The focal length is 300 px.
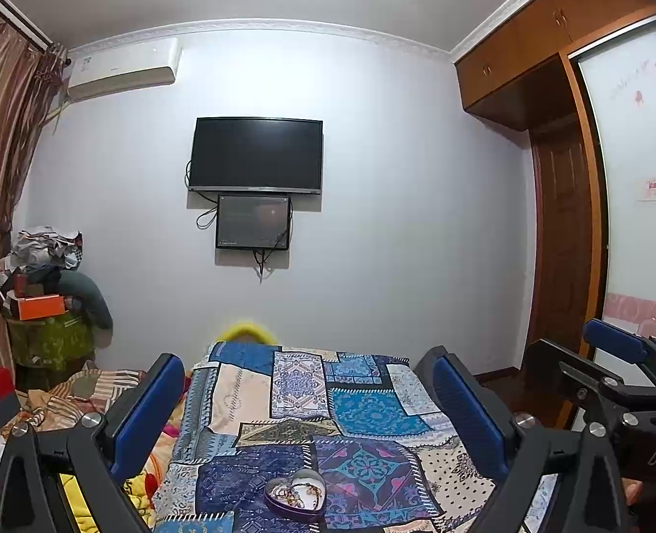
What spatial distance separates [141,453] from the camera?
0.077 metres

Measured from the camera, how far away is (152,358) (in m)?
1.525

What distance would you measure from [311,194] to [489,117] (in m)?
1.550

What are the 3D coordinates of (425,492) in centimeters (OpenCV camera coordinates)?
(18.2, 40.0, 40.0)

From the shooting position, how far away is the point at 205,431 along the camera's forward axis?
0.554 m

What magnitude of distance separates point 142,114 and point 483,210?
7.745ft

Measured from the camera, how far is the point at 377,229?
1742mm

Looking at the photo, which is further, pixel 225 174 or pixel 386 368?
pixel 225 174

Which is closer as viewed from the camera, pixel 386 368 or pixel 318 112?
pixel 386 368

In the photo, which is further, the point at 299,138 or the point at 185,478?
the point at 299,138

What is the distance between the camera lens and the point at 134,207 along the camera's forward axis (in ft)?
4.783

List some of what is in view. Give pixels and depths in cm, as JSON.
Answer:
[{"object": "wall-mounted TV", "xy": [257, 155], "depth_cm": 151.3}, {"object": "blue patchwork bedspread", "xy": [357, 411], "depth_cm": 79.7}, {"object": "wooden wardrobe", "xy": [561, 231], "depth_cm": 165.6}, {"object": "heart-shaped purple tin", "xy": [294, 494], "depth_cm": 36.3}, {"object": "smaller screen", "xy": [253, 222], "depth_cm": 153.1}]

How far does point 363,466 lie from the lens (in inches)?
17.94

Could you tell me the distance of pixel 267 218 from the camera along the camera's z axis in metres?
1.544

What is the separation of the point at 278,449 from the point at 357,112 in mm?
1789

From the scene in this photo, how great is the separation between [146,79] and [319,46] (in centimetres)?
115.9

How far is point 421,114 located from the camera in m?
1.762

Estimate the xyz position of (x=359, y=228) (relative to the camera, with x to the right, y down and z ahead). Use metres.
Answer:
(0.184, -0.218, 1.720)
